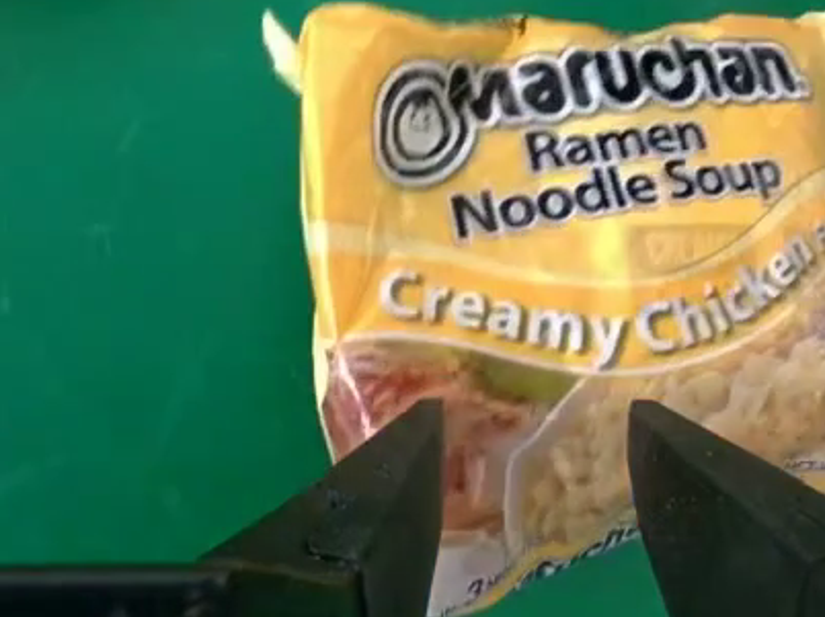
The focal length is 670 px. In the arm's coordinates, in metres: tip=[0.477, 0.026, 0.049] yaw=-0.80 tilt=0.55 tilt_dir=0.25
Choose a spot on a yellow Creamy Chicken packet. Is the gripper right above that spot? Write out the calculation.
Yellow Creamy Chicken packet: pixel (585, 288)
Going straight down, the gripper lands at: (528, 426)
Offset right in the picture ~ 0.011 m
Offset up in the picture ~ 0.024 m
Picture right, in the arm's axes = (cos(yaw), sin(yaw)) = (cos(-0.80), sin(-0.80)) = (0.697, -0.717)
Picture up, in the arm's axes = (-sin(yaw), cos(yaw)) = (0.717, 0.697)
Move = offset right * picture right + offset up * picture up = 0.011 * (0.697, -0.717) + 0.024 * (0.717, 0.697) = (0.025, 0.009) m
Goal = tip + move = (0.477, 0.026) + (0.025, 0.009) = (0.502, 0.035) m
Distance to move = sqrt(0.025**2 + 0.009**2) = 0.027 m
Lined up (within 0.02 m)? 0.027 >= 0.02, so no
